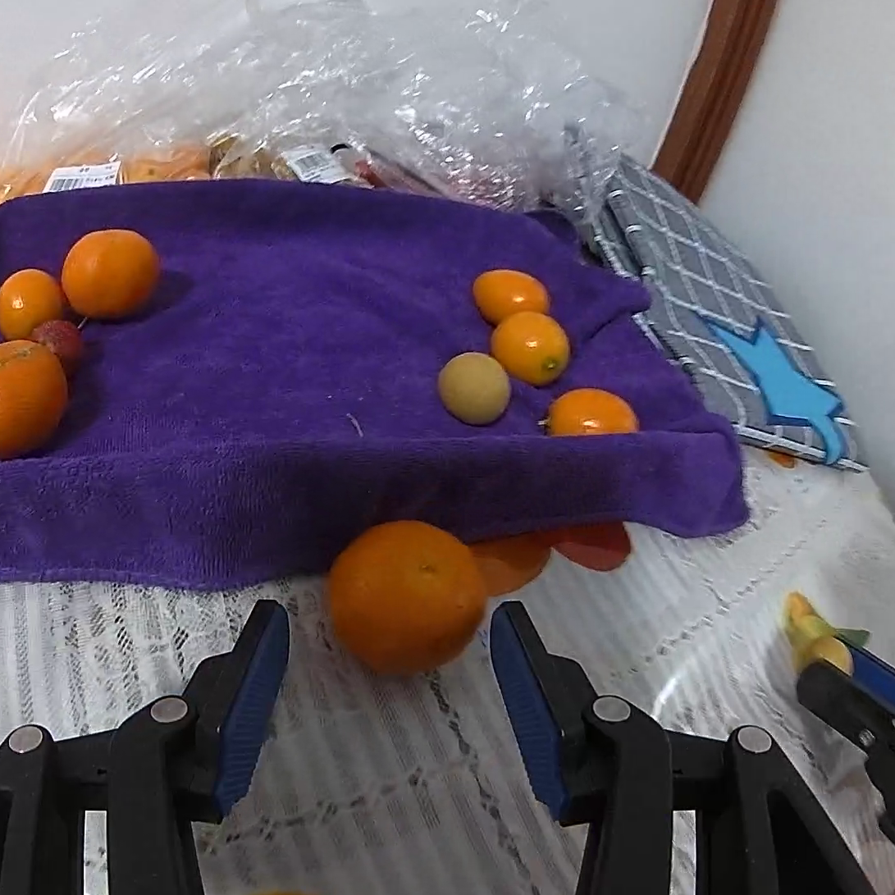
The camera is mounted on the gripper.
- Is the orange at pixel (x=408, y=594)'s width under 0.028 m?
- No
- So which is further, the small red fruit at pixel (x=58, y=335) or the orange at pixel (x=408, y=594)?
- The small red fruit
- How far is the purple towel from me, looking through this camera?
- 0.170 m
